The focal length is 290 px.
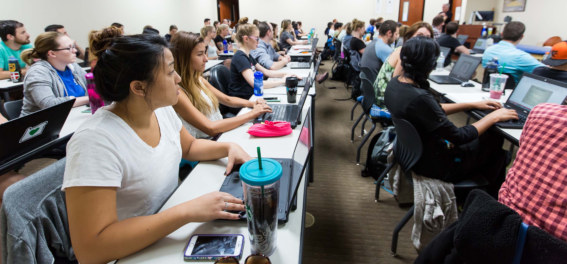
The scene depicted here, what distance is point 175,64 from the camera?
1846mm

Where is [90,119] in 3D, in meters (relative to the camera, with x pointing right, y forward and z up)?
(-0.58, 0.87, 0.04)

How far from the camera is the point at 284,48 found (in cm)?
615

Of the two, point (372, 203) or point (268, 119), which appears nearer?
point (268, 119)

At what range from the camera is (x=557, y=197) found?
78cm

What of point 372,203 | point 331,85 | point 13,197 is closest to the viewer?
point 13,197

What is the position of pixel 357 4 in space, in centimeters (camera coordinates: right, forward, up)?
(279, 1088, 479)

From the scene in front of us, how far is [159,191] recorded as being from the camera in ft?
3.40

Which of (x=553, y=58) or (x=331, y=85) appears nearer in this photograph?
(x=553, y=58)

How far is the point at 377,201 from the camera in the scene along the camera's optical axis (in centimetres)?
222

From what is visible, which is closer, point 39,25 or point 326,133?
point 326,133

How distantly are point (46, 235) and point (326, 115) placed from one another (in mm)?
3623

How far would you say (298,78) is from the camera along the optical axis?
110 inches

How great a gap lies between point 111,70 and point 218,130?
31.3 inches

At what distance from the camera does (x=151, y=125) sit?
1.06 metres

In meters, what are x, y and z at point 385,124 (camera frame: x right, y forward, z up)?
(0.94, 2.69, 0.07)

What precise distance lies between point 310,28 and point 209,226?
1165cm

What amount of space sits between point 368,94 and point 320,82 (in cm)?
57

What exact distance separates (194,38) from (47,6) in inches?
162

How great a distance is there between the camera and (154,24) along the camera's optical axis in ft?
23.8

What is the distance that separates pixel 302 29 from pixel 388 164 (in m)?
10.3

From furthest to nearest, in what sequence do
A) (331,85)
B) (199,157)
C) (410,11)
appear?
(410,11) → (331,85) → (199,157)

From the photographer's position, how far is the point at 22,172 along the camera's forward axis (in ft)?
9.02
